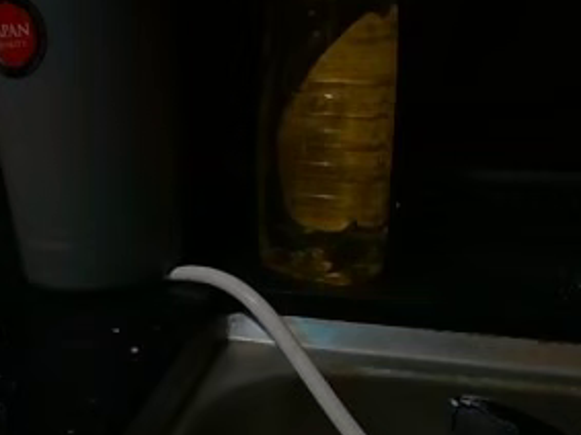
distance from camera to the point at [292, 411]?
46.8 centimetres
Length of the straight line joining the point at [83, 202] and the point at [323, 148]?
14.4 centimetres
How far is the point at [58, 234] from the point at [74, 81]?
9.3 centimetres
What depth does the camera see the point at [323, 148] at?
50.3 centimetres
What depth would a depth sensor at the camera report for the point at [115, 218]?
48.2 centimetres
